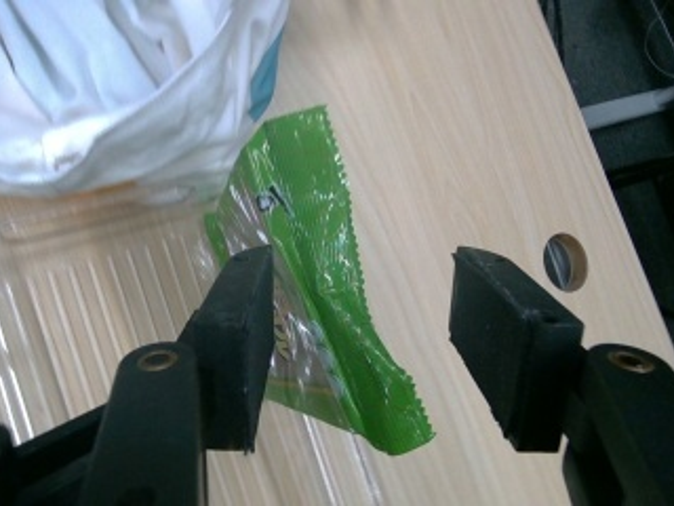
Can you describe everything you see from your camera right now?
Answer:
A green and clear plastic wrapper lies between my two black gripper fingers, partly over a clear ridged plastic tray on a light wood-grain table. Some white fabric or a bag with a teal patch is at the top left. There is a round hole in the table on the right, and a dark floor beyond its edge.
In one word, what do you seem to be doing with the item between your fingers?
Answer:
Grasping
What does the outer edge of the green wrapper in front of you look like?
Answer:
It has a zigzag, serrated edge.
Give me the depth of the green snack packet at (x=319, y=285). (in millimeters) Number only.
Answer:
149
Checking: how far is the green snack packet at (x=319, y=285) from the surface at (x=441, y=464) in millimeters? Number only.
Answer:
225
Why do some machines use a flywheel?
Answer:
A flywheel stores rotational energy, which helps keep a machine's speed steady.
